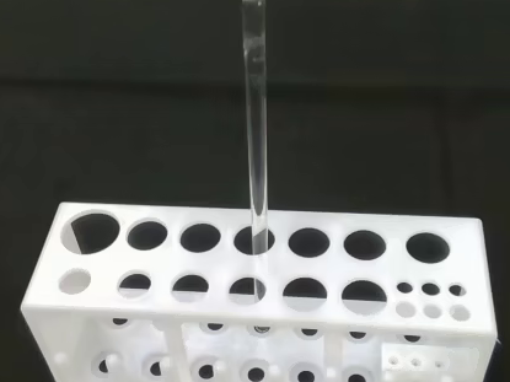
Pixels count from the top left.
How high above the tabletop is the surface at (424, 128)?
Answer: Its height is 0.0 centimetres.
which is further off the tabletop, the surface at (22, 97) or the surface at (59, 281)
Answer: The surface at (59, 281) is higher.
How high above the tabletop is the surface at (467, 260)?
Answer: Its height is 9.1 centimetres.
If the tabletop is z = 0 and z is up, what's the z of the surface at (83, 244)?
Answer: Its height is 7.6 centimetres.
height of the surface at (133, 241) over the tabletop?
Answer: Its height is 7.9 centimetres.
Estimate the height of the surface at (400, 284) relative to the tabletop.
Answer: It's 8.5 centimetres up.
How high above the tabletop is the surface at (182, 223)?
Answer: Its height is 8.9 centimetres.
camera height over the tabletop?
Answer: The camera is at 39.0 centimetres.
